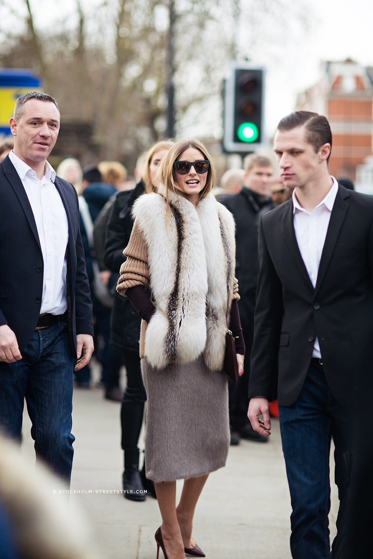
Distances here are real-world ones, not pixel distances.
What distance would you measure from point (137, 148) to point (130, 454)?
58.4 metres

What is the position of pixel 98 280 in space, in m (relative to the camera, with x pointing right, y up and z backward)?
(-0.90, -0.01, -14.04)

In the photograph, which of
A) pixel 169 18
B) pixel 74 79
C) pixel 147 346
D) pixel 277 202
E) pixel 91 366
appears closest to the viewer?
pixel 147 346

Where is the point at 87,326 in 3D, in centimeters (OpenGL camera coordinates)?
(-49, -23, -670)

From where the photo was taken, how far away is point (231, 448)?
37.4 feet

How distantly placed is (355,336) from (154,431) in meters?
1.52

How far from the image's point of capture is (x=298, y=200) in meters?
5.95

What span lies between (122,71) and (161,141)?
136ft

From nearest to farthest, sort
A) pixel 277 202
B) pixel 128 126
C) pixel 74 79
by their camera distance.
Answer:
pixel 277 202, pixel 74 79, pixel 128 126

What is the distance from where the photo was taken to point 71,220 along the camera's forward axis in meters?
6.59

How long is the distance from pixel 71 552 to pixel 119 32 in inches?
1760

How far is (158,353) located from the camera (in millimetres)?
6570

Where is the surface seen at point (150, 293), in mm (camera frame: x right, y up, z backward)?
(-205, -79, -7808)

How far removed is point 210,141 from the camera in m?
54.6

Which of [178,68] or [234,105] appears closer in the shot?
[234,105]

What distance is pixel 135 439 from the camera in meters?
8.67

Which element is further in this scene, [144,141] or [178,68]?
[144,141]

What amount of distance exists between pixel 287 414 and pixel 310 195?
0.94m

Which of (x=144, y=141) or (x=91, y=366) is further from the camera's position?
(x=144, y=141)

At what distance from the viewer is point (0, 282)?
19.8 ft

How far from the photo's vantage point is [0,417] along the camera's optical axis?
6.10 metres

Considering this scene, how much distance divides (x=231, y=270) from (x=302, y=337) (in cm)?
143

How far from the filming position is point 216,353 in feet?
22.3
